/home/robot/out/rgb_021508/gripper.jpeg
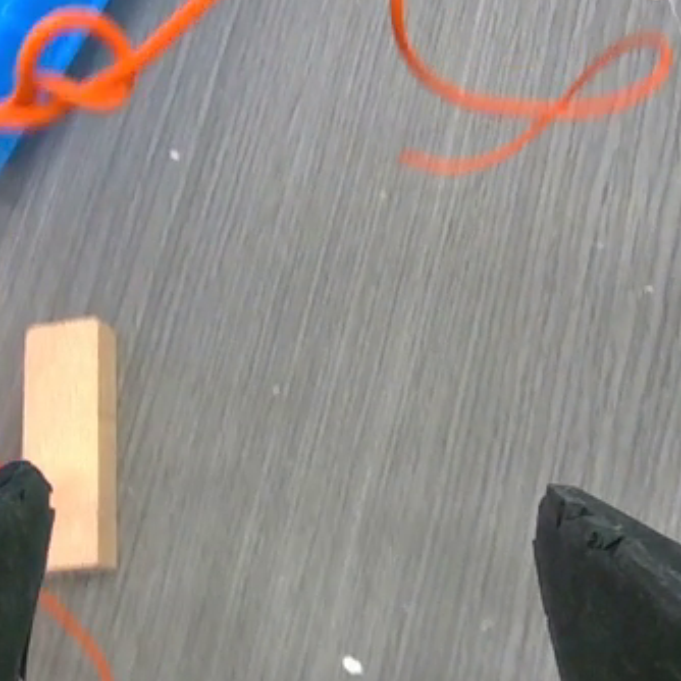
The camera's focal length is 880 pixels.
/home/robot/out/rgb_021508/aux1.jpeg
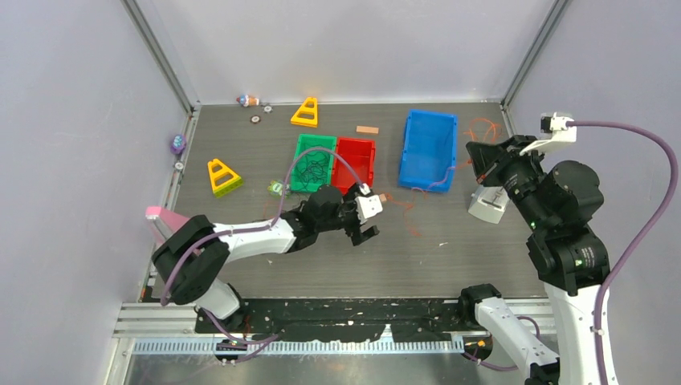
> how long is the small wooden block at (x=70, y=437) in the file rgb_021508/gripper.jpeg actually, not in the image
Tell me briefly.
It's 7.6 cm long.
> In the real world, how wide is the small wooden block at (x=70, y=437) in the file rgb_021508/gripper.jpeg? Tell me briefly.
Maybe 2.8 cm.
